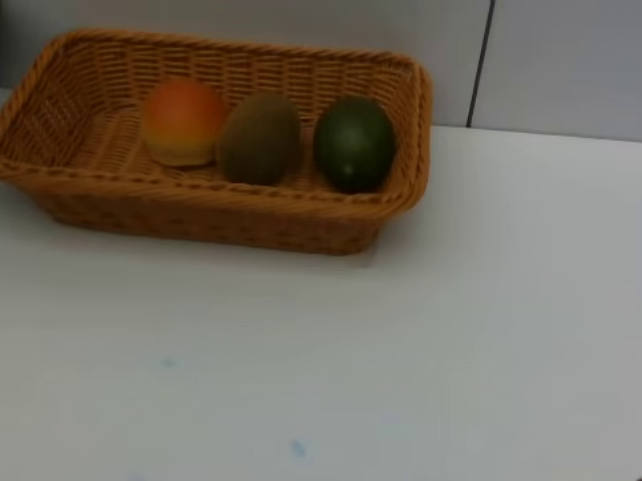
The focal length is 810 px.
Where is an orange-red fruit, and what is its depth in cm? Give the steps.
Location: (182, 116)
Edge pixels: (167, 165), (194, 80)
Size in the image = √((194 − 167)² + (165 − 80)²) = 89 px
Physical size ≈ 6.6 cm
Depth = focal length × physical size ÷ size in the image = 810 × 6.6 ÷ 89 = 60.1 cm
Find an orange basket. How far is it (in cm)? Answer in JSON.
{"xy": [64, 140], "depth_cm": 62.8}
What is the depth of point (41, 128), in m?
0.601
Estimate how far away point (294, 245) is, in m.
0.567
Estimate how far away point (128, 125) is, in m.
0.668
